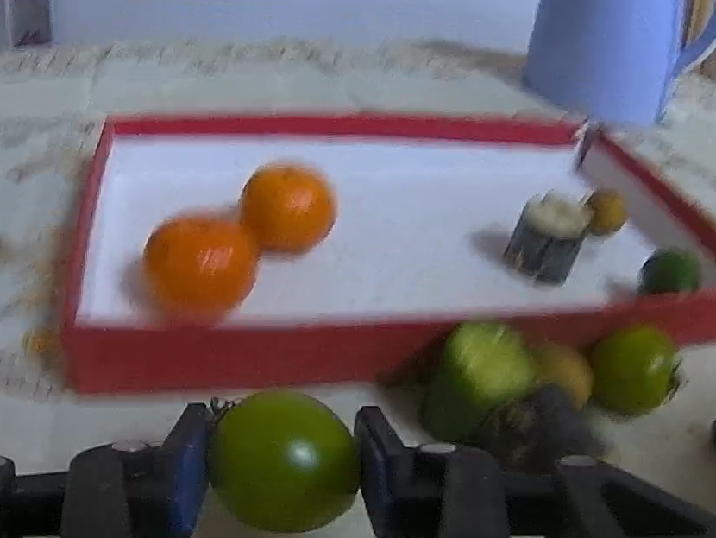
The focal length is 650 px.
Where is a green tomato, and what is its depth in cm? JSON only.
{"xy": [285, 463], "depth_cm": 12.4}
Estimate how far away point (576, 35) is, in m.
0.527
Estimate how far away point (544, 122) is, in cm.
39.2
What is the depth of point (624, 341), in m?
0.215
